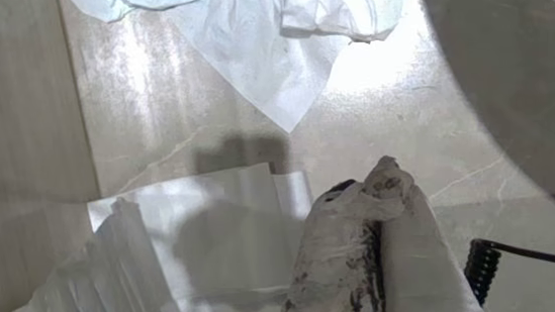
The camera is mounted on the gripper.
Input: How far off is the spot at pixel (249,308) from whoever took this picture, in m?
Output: 0.588
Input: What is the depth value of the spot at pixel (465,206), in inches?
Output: 21.3
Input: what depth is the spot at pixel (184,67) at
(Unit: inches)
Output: 22.4
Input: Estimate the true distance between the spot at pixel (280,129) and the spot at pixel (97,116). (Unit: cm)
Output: 15.6
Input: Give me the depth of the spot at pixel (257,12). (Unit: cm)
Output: 55.3
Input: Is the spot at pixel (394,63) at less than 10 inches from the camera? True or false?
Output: false
